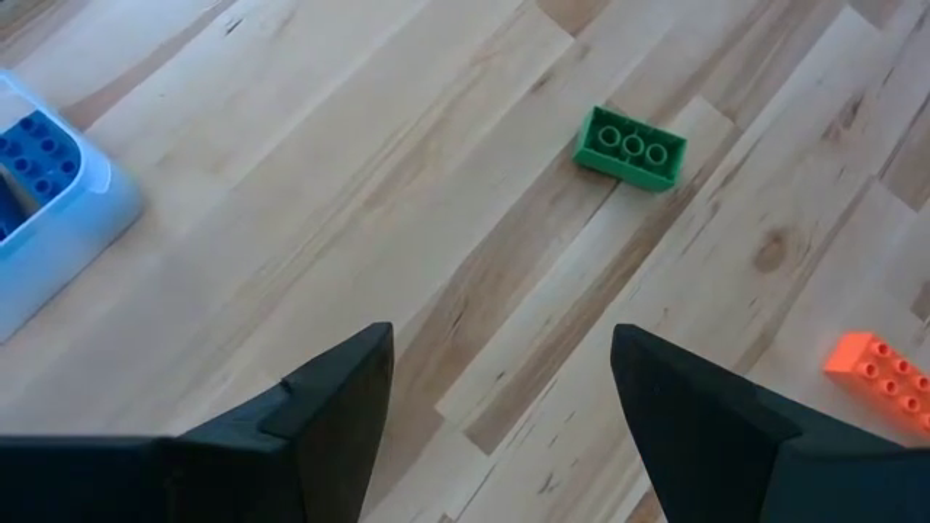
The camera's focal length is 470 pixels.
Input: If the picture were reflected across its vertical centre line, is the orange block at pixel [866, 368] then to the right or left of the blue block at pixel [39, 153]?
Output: left
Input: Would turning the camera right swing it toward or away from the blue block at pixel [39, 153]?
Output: away from
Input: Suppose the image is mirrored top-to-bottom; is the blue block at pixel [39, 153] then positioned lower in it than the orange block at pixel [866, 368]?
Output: yes
